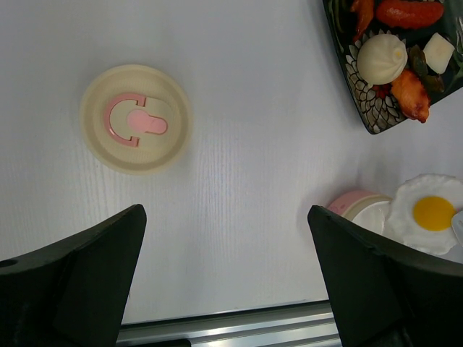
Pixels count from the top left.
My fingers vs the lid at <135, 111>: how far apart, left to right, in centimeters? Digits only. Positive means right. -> -10.0
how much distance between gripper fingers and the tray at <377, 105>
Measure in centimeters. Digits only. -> 31.0
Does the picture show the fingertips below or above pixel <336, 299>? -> above
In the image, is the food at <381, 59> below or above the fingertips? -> above
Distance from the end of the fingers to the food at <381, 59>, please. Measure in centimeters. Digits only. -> 29.5
